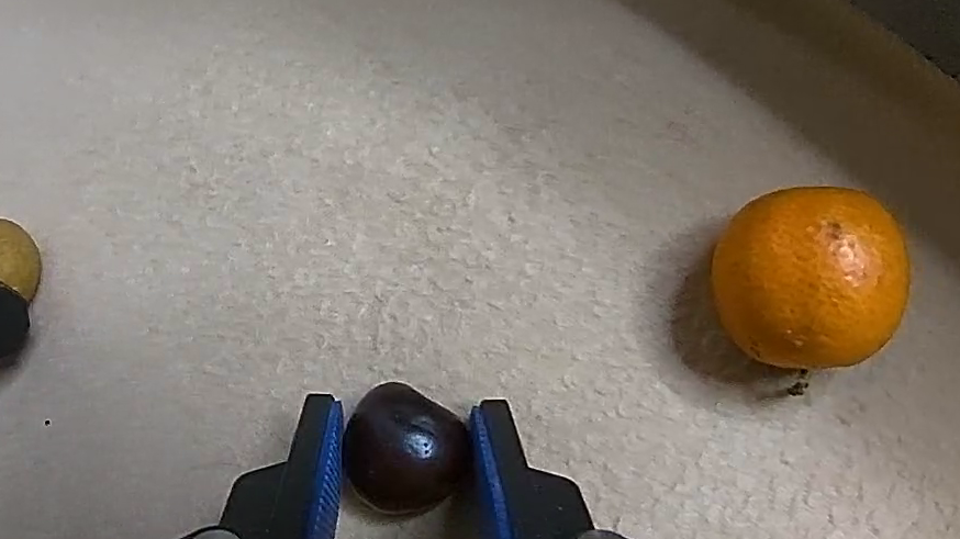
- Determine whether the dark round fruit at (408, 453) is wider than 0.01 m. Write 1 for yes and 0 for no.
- 1
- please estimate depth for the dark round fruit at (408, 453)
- 112 mm
